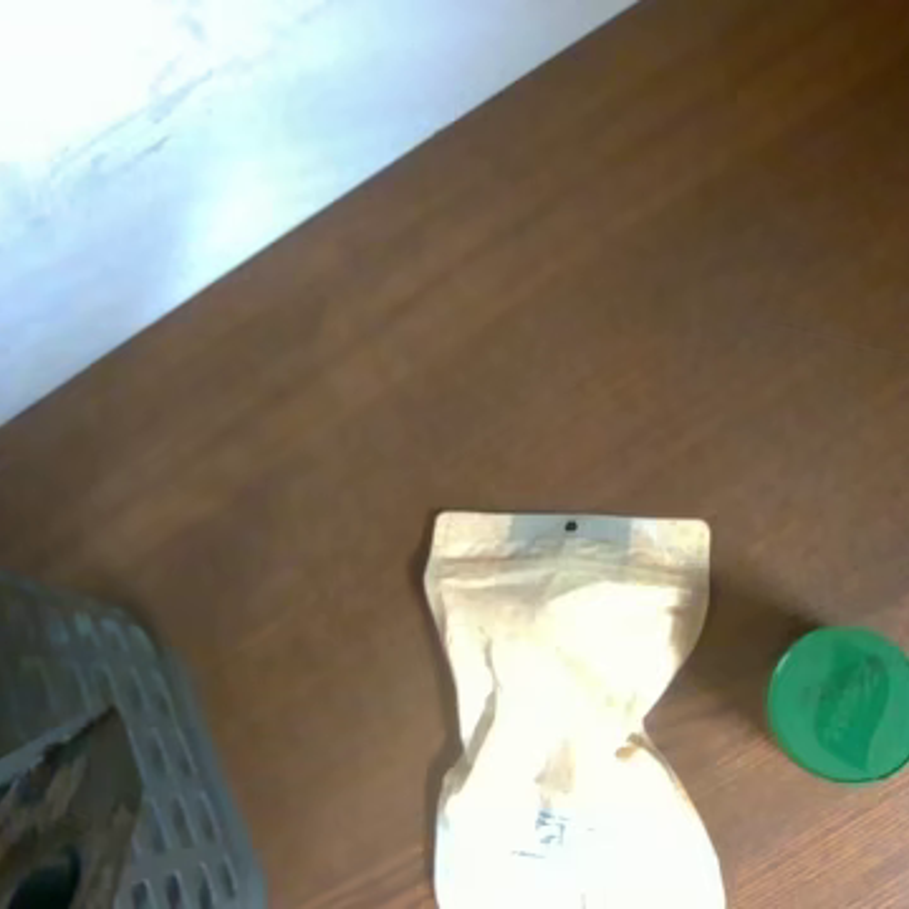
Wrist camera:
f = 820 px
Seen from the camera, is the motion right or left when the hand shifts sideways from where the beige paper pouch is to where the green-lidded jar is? Right.
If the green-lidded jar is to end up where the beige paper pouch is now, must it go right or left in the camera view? Left.
